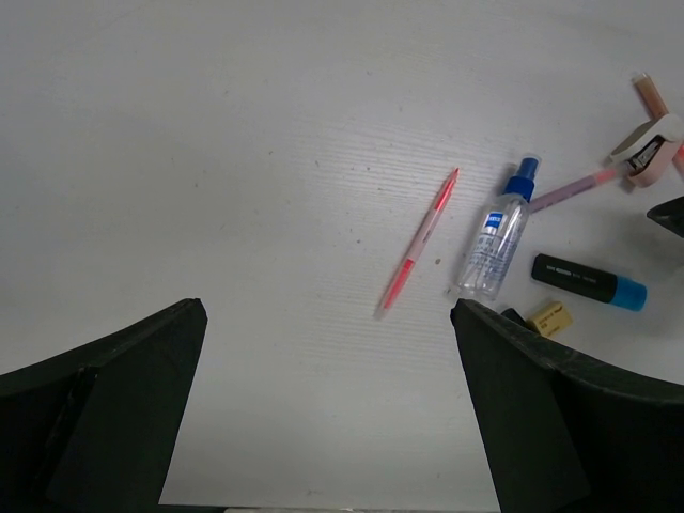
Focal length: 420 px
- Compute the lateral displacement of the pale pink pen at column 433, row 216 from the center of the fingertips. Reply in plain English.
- The lateral shift required before the jaws line up with the pale pink pen at column 433, row 216 is 81 mm to the right.
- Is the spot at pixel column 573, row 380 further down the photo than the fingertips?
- Yes.
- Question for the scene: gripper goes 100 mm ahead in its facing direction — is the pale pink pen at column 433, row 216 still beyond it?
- yes
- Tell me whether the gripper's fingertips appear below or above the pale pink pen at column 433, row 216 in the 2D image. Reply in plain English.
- In the 2D image, the gripper's fingertips are below the pale pink pen at column 433, row 216.
